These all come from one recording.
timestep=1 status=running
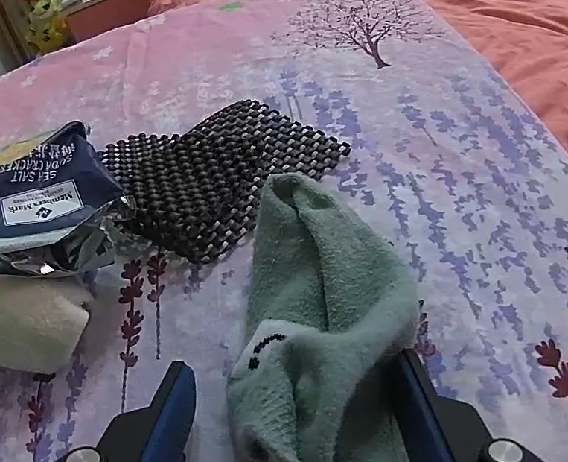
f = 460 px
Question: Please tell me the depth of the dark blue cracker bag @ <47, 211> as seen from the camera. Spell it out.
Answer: One hundred thirty-four millimetres

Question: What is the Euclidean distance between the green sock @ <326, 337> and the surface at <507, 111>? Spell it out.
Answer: One hundred forty-eight millimetres

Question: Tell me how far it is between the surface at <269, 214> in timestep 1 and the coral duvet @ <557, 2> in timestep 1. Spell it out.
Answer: One thousand ninety-three millimetres

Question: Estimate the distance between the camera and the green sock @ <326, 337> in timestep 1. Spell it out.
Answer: One hundred eight millimetres

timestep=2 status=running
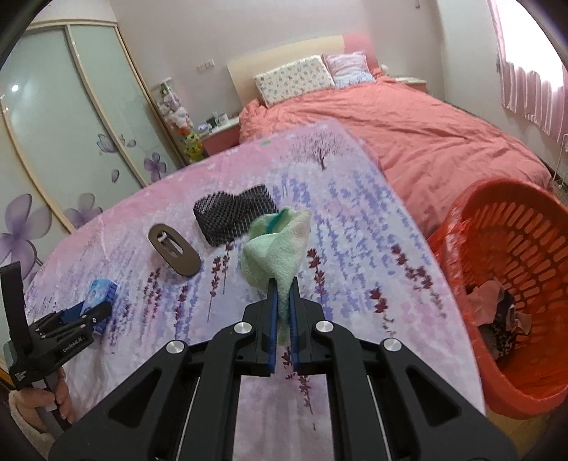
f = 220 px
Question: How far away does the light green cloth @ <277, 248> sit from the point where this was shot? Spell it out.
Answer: One hundred twenty-seven millimetres

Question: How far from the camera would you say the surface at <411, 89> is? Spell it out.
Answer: One thousand two hundred twenty-nine millimetres

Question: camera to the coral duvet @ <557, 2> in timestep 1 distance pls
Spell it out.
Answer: Eight hundred forty-one millimetres

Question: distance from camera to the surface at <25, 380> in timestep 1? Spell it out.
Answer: One hundred thirty-nine millimetres

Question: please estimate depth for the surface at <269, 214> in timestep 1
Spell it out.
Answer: One hundred thirty-eight millimetres

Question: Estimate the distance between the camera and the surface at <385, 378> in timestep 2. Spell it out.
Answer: Fifty-six millimetres

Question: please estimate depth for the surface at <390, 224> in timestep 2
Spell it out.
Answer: One hundred seventy millimetres

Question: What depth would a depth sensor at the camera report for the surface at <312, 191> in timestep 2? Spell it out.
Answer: Two hundred thirty-four millimetres

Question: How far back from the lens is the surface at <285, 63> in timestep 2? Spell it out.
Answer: One thousand five hundred seventy-six millimetres

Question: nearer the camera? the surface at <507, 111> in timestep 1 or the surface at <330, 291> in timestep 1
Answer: The surface at <330, 291> in timestep 1

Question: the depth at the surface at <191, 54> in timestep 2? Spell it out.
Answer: One thousand four hundred eighteen millimetres

